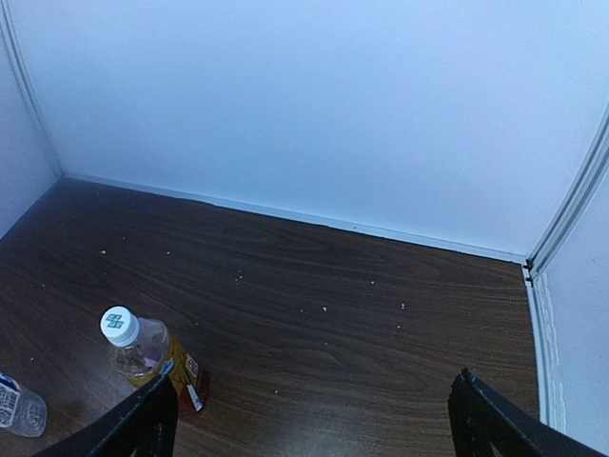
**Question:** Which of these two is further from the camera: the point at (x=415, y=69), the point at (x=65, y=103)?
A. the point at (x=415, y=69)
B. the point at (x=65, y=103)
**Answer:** B.

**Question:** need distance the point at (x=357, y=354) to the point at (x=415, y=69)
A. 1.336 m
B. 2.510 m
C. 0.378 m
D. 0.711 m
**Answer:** C.

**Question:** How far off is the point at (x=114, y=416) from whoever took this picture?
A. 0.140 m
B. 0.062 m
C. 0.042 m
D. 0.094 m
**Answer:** B.

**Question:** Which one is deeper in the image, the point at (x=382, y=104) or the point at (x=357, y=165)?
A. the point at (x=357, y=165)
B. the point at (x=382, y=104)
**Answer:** A.

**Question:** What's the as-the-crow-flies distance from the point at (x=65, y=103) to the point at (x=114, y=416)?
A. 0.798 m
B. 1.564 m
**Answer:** A.

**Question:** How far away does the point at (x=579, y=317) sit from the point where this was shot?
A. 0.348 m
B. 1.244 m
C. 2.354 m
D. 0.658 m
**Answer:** A.

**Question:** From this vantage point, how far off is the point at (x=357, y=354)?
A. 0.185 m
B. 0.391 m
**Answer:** B.

